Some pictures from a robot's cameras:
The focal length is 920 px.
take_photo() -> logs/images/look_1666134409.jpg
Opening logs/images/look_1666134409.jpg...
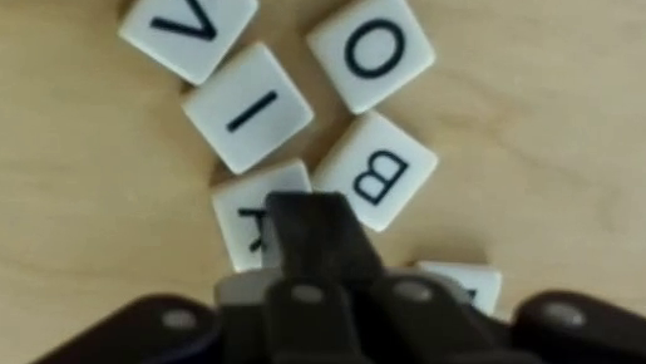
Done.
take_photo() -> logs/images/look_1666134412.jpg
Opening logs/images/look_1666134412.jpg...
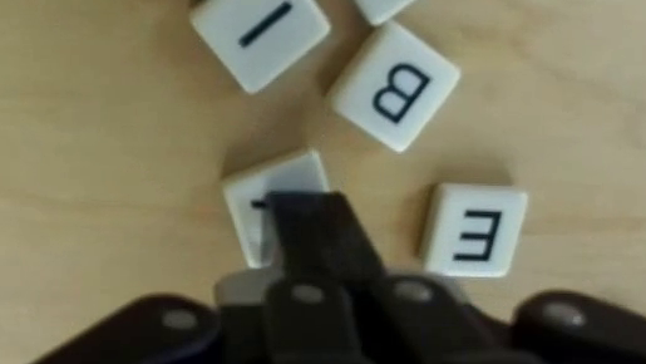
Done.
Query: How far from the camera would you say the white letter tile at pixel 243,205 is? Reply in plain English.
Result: It's about 173 mm away.
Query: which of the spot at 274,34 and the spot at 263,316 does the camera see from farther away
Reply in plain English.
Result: The spot at 274,34.
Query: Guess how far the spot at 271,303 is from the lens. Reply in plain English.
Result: It's about 128 mm away.
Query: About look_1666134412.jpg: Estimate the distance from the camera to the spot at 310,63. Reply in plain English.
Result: Depth: 167 mm.
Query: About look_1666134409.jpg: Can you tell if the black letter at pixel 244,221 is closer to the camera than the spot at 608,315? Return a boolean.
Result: false
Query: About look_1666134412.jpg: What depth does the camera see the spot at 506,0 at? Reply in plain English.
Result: Somewhere near 176 mm.
